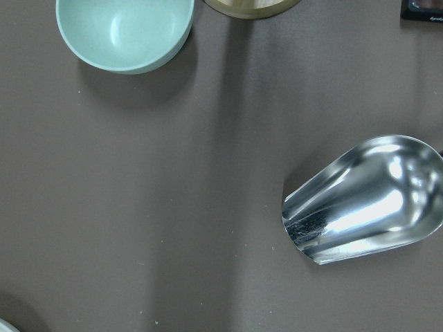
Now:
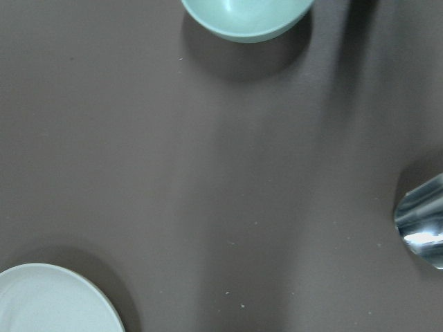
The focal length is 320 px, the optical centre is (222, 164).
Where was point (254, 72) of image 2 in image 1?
[148, 98]
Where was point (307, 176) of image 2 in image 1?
[204, 190]
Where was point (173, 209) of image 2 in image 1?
[82, 235]
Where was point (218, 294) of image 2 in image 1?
[131, 313]
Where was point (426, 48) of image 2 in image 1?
[295, 66]
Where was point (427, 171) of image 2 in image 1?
[307, 176]
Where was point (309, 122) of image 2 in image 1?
[201, 140]
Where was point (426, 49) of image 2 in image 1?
[295, 67]
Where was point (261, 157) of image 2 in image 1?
[161, 177]
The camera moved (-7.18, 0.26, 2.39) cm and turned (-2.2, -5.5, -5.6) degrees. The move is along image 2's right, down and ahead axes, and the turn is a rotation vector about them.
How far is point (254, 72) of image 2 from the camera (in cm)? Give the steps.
In image 1: (148, 98)
Lens distortion: small
Corrected for the turn = (148, 98) rotated by (2.2, 5.5, 5.6) degrees = (186, 81)
Parallax in x = 186 - 254 = -68 px
Pixels from centre = 186 - 222 = -36 px
Depth = (focal length * move right - pixels from centre * move ahead) / parallax = (320 * (-7.18) - (-36) * 2.39) / (-68) = (-2297.6 - (-86.04)) / (-68) = -2211.56 / (-68) = 32.5 cm
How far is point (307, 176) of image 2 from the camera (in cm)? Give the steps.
In image 1: (204, 190)
Lens distortion: small
Corrected for the turn = (204, 190) rotated by (2.2, 5.5, 5.6) degrees = (233, 177)
Parallax in x = 233 - 307 = -74 px
Pixels from centre = 233 - 222 = 11 px
Depth = (focal length * move right - pixels from centre * move ahead) / parallax = (320 * (-7.18) - 11 * 2.39) / (-74) = (-2297.6 - 26.29) / (-74) = -2323.89 / (-74) = 31.4 cm
